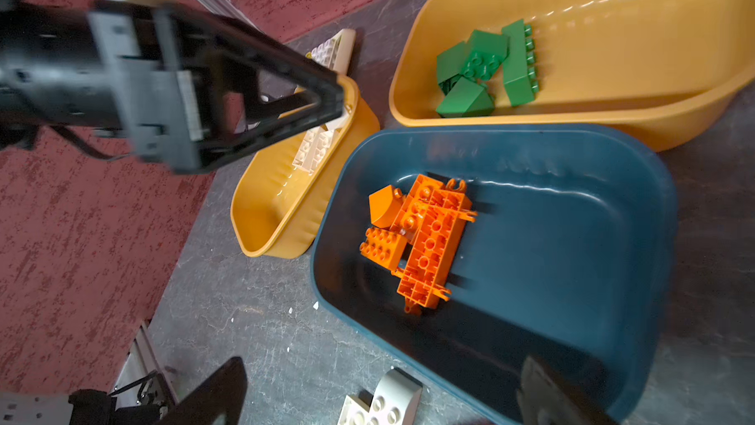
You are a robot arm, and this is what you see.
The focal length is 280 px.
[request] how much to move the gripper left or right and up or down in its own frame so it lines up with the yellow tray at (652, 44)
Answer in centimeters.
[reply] 20.6 centimeters right, 10.2 centimeters up
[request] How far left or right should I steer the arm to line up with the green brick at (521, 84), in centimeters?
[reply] 12.1 centimeters right
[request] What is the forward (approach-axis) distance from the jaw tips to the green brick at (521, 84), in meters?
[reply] approximately 0.201 meters
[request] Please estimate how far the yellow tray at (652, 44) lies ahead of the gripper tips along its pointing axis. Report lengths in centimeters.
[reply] approximately 18.4 centimeters
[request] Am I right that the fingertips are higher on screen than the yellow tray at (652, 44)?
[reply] no
